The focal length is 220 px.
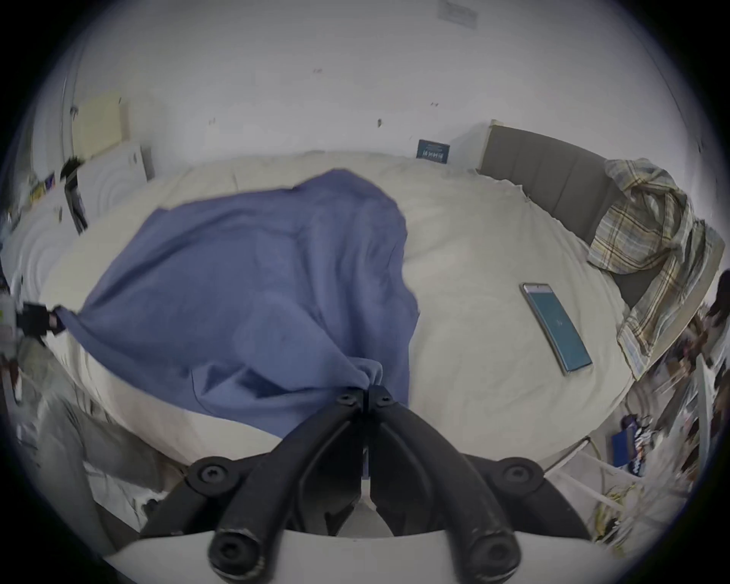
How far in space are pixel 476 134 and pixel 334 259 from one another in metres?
1.22

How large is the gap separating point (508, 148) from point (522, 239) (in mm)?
654

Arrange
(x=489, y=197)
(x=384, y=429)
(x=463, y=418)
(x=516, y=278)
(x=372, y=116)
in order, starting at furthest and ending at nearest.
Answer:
(x=372, y=116) → (x=489, y=197) → (x=516, y=278) → (x=463, y=418) → (x=384, y=429)

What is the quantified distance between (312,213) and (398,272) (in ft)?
0.61

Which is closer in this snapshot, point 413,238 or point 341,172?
point 413,238

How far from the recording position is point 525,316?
0.25m

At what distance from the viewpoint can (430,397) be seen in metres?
0.18

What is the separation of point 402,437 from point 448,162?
1.32 meters

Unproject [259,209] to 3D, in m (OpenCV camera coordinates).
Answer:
(-0.192, -0.150, 0.346)

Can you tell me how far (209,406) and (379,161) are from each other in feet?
3.05

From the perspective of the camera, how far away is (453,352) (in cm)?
21.0

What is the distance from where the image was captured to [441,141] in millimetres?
940

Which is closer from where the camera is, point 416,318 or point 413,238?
point 416,318

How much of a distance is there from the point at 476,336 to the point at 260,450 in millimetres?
249

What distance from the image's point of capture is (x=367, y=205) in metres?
0.38

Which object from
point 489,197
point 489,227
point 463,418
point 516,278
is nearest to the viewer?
point 463,418

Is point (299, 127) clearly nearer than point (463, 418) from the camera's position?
No

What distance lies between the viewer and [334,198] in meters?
0.39

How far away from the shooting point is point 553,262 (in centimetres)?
33.7

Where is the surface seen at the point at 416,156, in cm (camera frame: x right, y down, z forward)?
(28.4, -74.1, 101.4)

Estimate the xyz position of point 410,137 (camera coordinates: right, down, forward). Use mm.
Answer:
(243, -822, 940)

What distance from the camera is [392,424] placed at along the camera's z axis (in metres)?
0.07

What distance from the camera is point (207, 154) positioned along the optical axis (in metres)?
0.92
